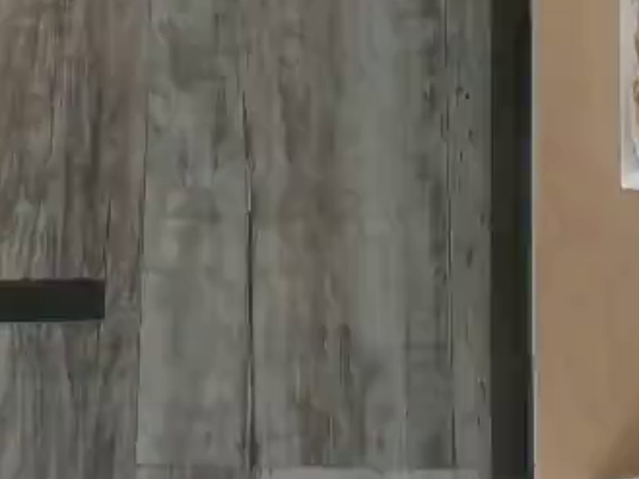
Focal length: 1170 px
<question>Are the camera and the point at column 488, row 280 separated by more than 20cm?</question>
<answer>yes</answer>
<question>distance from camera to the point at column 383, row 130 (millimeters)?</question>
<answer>528mm</answer>
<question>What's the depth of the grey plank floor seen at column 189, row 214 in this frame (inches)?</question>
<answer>20in</answer>
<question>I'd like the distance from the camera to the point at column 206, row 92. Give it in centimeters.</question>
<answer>53cm</answer>
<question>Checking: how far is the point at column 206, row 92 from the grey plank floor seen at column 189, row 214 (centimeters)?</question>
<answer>6cm</answer>
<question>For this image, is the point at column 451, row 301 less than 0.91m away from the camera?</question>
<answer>yes</answer>
